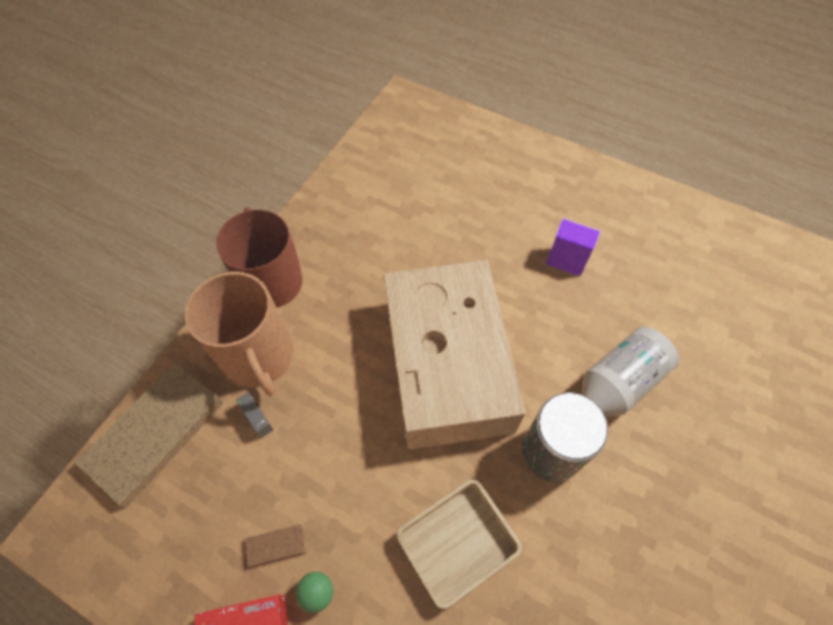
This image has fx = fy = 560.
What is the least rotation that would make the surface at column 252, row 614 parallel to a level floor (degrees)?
0
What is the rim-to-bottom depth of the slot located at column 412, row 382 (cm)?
0.6
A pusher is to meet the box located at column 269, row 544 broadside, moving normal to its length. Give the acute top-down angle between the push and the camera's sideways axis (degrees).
78
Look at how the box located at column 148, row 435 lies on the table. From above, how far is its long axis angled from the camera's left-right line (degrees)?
54
